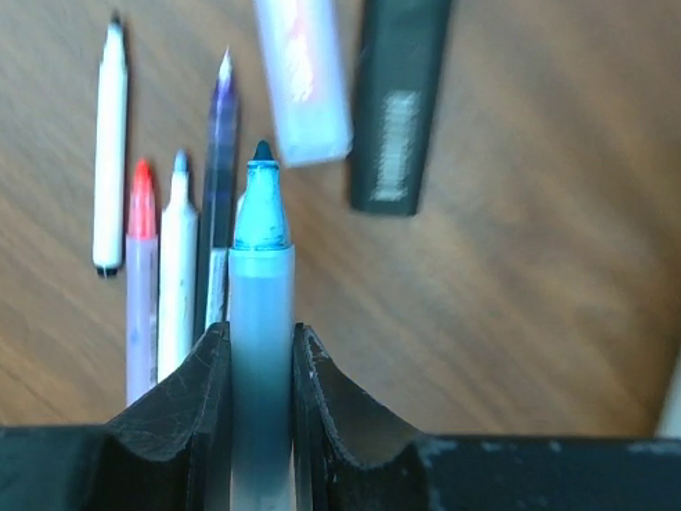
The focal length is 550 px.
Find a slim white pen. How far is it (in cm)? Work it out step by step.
Pixel: (179, 233)
Edge pixels: (160, 265), (196, 266)
Size in pixels = √((196 - 160)² + (266 - 265)²) = 36 px
True size ≈ 1.2 cm
Depth = focal length × true size / size in pixels = 550 × 1.2 / 36 = 18.3 cm
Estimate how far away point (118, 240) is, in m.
0.19
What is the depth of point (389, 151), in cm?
17.1
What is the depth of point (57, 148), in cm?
19.0
